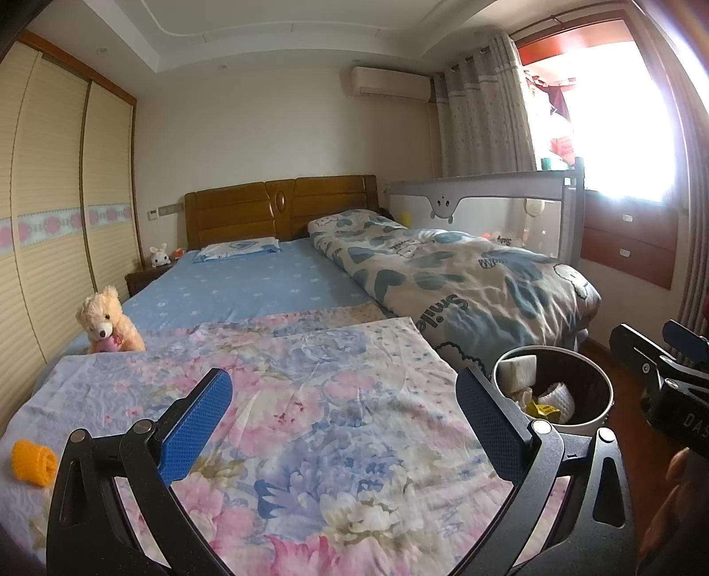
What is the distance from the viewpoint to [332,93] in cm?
213.7

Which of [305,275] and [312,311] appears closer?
[312,311]

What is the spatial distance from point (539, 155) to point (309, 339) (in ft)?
6.288

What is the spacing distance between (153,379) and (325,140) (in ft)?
8.031

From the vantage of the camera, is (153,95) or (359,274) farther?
(153,95)

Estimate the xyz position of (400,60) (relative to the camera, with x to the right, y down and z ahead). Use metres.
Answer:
(0.551, -2.162, 1.832)

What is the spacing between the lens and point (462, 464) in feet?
0.708

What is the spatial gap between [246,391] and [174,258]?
2287 millimetres

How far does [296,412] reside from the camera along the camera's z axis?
32.4 centimetres

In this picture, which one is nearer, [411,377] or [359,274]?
[411,377]

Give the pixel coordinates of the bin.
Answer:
[598, 381]

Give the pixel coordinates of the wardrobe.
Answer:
(49,213)

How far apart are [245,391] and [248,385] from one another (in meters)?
0.014

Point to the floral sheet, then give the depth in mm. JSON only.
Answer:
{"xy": [337, 399], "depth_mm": 347}

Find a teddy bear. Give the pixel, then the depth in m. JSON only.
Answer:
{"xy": [109, 321], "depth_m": 0.476}

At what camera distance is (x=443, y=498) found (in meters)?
0.183

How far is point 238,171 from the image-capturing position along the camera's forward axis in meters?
2.181

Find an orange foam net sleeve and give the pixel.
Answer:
[33, 463]

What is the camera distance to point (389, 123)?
2.323 meters

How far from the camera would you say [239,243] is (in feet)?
6.989

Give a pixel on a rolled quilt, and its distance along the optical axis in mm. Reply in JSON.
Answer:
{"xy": [465, 284], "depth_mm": 663}

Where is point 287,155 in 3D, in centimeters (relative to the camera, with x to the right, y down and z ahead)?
(-48.6, -123.1, 224.0)

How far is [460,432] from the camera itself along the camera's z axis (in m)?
0.258
